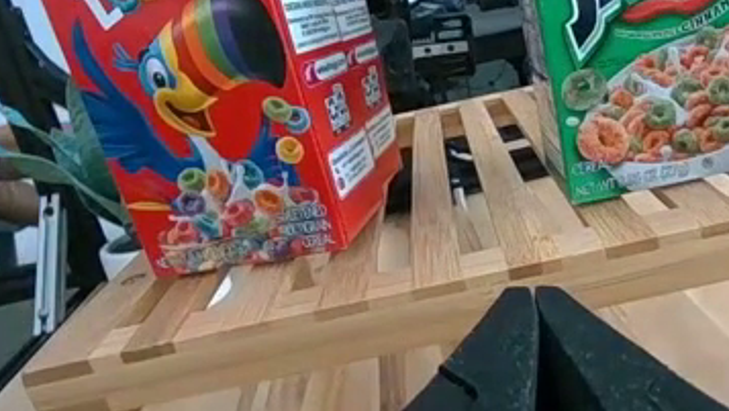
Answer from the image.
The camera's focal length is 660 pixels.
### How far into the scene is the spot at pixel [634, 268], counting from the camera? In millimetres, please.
174 millimeters

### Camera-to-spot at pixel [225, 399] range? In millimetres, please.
488 millimeters

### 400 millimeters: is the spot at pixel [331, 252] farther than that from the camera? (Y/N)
N

